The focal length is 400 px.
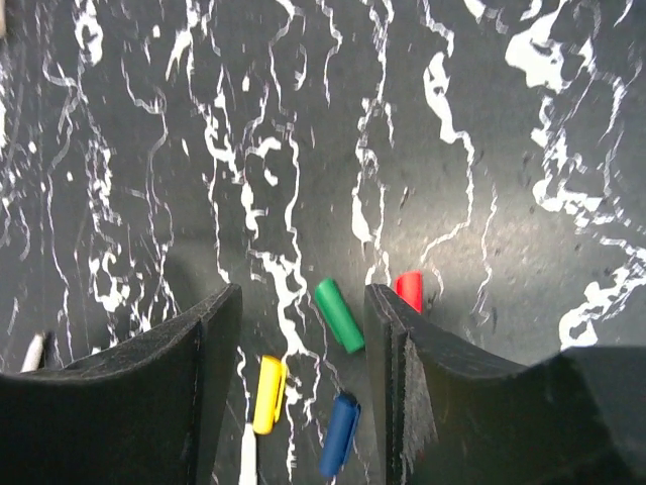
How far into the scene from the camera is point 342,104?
24.2cm

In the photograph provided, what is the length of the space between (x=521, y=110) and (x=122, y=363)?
8.73 inches

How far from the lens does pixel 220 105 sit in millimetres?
266

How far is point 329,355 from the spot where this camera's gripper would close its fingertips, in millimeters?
92

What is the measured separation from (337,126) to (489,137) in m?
0.09

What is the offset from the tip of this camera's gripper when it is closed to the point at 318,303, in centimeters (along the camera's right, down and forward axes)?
(0.5, 1.6, 7.8)

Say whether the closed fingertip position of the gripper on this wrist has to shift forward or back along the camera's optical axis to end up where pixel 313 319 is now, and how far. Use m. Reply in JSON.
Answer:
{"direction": "forward", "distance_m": 0.084}

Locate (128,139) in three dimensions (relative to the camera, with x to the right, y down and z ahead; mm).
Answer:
(-141, -77, 286)

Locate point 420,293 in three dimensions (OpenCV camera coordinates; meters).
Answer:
(0.051, 0.025, 0.210)

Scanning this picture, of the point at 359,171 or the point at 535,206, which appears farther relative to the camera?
the point at 359,171

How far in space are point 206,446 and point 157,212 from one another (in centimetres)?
20.8

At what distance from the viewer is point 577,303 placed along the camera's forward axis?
0.20 metres

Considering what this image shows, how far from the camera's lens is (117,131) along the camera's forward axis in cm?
28.9

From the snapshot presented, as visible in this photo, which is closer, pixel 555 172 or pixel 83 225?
pixel 555 172

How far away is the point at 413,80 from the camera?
23.1 cm

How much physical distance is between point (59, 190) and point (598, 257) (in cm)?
35.7

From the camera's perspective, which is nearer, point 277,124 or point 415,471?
point 415,471

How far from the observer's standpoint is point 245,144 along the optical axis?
258 millimetres

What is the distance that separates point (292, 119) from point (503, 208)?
13.6 cm

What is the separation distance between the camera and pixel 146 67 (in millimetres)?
288

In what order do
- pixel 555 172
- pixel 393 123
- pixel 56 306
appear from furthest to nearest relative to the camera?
pixel 56 306 → pixel 393 123 → pixel 555 172

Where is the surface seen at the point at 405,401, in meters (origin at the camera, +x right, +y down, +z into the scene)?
(0.018, 0.035, 0.089)

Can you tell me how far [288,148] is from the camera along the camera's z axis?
0.25 meters

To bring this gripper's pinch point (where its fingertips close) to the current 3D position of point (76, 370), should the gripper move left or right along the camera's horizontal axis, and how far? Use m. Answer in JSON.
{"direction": "left", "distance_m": 0.032}

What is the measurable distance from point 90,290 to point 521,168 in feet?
0.95

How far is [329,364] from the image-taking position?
228 millimetres

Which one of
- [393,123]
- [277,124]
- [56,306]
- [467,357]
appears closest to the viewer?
[467,357]
